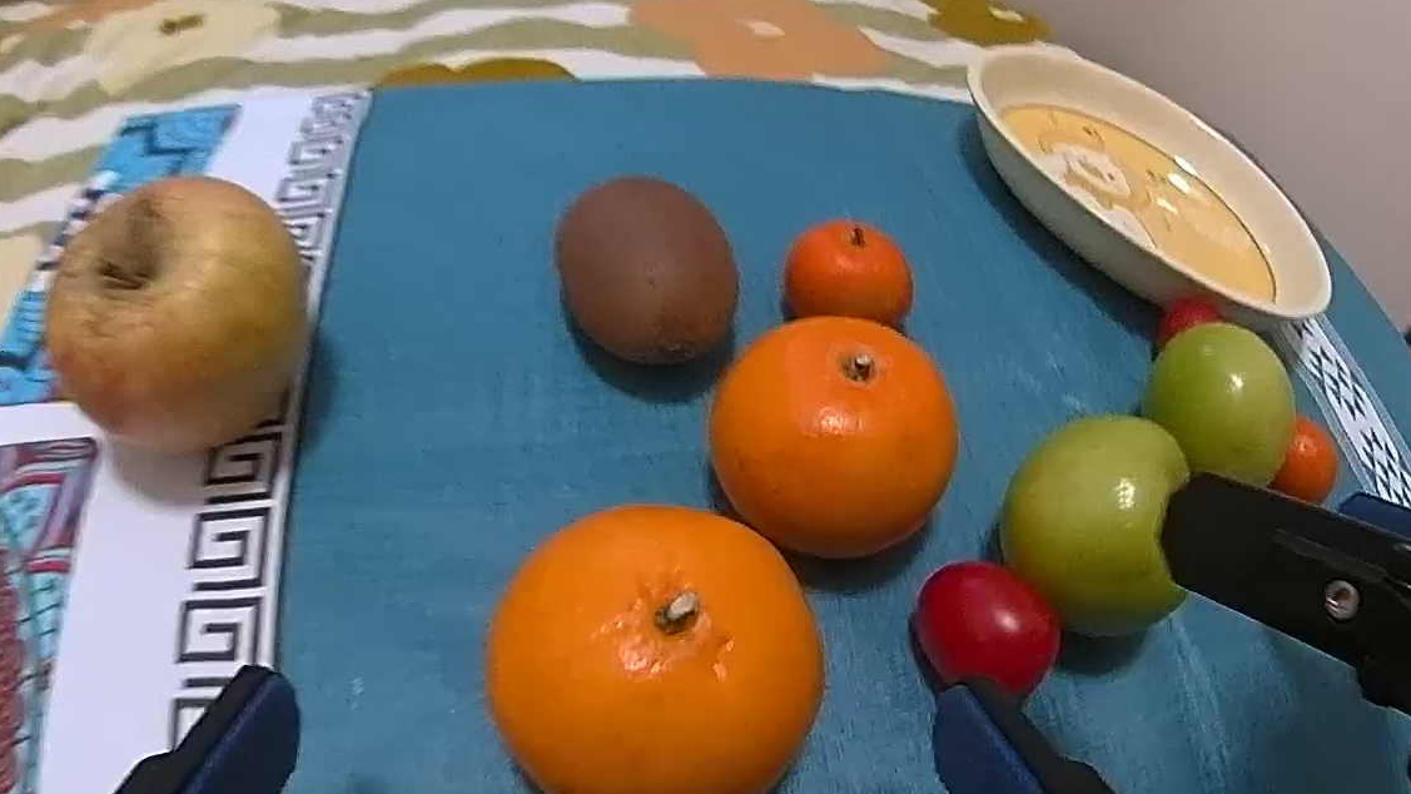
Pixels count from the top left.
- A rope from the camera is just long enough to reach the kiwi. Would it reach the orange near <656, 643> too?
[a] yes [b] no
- [a] yes
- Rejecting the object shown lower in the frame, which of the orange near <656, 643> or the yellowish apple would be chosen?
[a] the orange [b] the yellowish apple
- [b] the yellowish apple
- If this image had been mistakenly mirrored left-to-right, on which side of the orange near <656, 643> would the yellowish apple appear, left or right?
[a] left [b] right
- [b] right
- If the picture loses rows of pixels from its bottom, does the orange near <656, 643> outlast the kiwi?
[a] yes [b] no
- [b] no
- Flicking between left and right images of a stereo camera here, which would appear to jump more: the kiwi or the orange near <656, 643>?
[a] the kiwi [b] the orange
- [b] the orange
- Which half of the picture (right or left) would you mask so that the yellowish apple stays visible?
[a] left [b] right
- [b] right
